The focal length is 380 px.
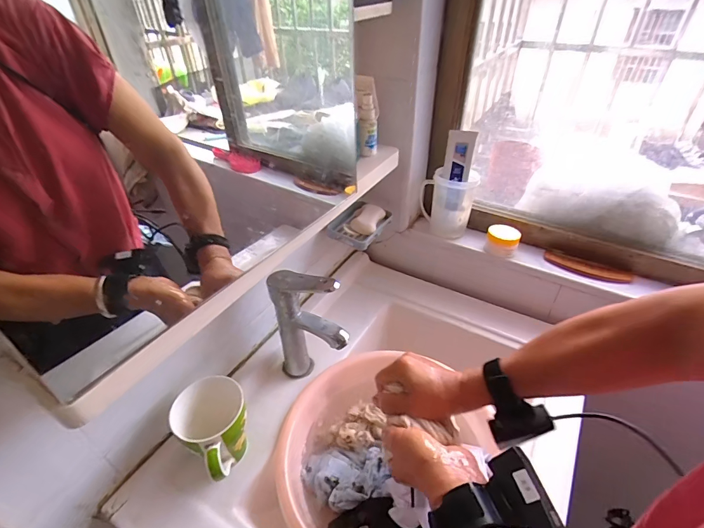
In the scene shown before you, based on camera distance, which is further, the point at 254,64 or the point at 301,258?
the point at 254,64

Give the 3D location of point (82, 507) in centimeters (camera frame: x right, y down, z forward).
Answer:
(-31.5, 28.4, 44.1)

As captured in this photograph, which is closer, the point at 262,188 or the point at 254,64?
the point at 262,188

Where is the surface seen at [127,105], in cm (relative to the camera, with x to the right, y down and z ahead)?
(-37.7, -26.7, 63.5)

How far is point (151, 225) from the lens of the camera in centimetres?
91.7

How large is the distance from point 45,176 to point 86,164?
2.45 inches

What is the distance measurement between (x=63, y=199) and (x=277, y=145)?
59.7 centimetres

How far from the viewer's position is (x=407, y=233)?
791 millimetres

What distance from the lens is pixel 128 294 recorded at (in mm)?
575

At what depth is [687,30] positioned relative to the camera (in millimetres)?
975

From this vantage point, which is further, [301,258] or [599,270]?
[301,258]

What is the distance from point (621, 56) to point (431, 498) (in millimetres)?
1345

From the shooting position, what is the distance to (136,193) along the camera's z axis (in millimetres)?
1378

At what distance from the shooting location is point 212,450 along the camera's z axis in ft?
1.454

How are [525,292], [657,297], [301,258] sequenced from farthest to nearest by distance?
[301,258]
[525,292]
[657,297]

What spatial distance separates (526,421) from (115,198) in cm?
73.1

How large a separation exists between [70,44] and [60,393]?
532 mm

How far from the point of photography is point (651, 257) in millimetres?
651

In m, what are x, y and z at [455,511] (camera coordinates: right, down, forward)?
(0.089, 0.212, 0.325)

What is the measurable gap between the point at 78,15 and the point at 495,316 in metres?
1.633

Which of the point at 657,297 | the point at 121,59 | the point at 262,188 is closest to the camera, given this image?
the point at 657,297

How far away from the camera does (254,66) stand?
1749 mm

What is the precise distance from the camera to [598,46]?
103.8 cm
